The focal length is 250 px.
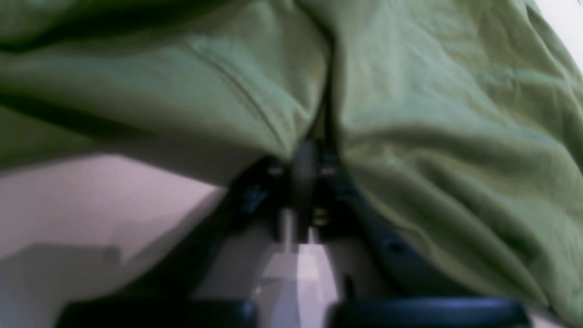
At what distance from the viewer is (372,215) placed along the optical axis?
7.4 cm

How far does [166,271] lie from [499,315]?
0.062m

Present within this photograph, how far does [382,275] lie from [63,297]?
0.108 metres

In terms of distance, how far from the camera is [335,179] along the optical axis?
91 mm

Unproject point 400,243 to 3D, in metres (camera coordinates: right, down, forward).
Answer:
(0.027, 0.020, 0.065)

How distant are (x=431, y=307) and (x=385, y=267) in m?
0.019

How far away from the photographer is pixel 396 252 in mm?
61

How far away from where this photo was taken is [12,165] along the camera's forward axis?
0.085 meters

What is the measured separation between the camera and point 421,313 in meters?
0.037

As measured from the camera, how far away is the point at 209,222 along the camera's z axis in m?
0.069

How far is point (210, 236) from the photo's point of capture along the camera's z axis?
0.064m

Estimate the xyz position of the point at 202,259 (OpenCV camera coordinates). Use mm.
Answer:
(-22, 22, 57)

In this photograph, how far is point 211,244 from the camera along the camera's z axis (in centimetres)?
6.1

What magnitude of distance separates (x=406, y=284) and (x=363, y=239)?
0.016 metres

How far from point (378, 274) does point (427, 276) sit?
1.0 cm

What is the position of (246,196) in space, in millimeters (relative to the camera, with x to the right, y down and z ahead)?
(-16, 10, 80)

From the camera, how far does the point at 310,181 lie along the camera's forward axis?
0.099 m
